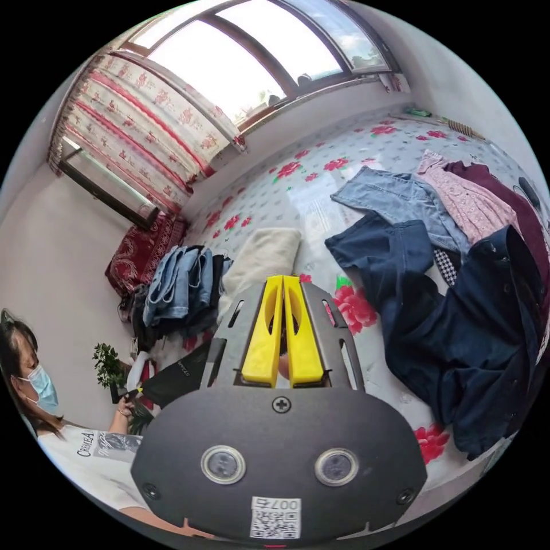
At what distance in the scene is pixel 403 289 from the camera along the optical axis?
0.25 meters

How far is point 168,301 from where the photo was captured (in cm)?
42.5

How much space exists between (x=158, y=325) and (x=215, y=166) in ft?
4.45

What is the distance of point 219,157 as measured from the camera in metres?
1.11

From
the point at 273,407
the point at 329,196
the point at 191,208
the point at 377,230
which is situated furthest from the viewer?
the point at 191,208

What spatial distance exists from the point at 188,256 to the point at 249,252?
0.23 meters

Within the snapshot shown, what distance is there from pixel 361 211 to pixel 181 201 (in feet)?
5.73

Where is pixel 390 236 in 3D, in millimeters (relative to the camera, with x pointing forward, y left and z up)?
(389, -331, 126)

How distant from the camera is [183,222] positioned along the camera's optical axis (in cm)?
166.3

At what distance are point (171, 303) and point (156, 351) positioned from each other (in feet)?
2.87

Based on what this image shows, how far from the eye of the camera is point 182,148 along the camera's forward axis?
947 mm

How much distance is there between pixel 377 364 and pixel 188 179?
6.151ft

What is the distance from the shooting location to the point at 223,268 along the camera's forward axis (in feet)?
2.19

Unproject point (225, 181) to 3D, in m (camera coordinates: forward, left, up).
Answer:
(1.395, 0.511, 0.980)

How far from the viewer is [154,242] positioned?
53.85 inches

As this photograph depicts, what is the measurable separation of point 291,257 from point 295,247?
0.173 feet

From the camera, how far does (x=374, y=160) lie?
59.6cm

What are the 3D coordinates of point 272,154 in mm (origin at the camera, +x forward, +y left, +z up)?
(1212, 36, 1144)

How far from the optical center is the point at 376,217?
457 mm

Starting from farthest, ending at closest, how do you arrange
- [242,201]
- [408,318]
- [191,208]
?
[191,208], [242,201], [408,318]

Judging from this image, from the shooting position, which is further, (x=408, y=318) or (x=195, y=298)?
(x=195, y=298)

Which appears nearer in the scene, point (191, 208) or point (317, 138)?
point (317, 138)

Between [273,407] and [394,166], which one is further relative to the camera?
[394,166]
